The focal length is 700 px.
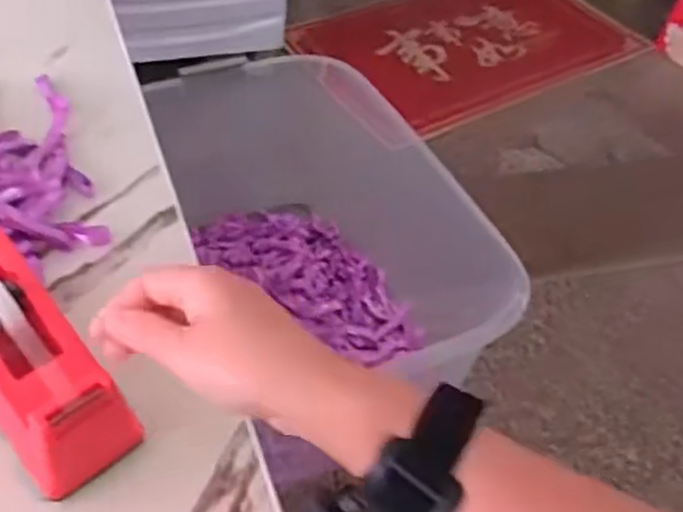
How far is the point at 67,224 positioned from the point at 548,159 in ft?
5.365

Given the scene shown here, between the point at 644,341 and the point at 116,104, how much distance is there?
0.997 meters

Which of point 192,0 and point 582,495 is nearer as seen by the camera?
point 582,495

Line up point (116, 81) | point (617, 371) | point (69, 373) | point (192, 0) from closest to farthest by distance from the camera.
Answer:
point (69, 373) < point (116, 81) < point (617, 371) < point (192, 0)

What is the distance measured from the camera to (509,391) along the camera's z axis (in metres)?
1.371

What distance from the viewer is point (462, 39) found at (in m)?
2.236

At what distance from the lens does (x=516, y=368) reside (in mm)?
1373

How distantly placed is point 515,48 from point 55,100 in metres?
1.864

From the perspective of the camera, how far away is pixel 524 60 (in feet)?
7.255

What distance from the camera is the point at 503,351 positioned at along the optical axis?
1396 millimetres

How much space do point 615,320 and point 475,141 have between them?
2.254 ft

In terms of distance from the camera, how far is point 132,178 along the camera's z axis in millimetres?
552

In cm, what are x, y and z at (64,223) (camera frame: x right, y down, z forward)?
(-20.3, -2.4, 49.8)

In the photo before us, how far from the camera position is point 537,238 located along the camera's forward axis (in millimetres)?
1759

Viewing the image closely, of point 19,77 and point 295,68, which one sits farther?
point 295,68

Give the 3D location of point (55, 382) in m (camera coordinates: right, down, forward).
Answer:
(-0.144, 0.064, 0.343)

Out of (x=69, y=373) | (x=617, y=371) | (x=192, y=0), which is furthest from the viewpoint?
(x=192, y=0)

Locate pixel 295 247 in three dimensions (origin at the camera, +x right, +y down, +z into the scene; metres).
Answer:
(-0.063, -0.012, 0.947)

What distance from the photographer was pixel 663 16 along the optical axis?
8.019 feet

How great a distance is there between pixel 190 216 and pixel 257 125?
0.604ft

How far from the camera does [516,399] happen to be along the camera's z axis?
136.2cm

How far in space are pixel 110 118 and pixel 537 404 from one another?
3.320 feet

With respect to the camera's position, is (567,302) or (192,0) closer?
(567,302)
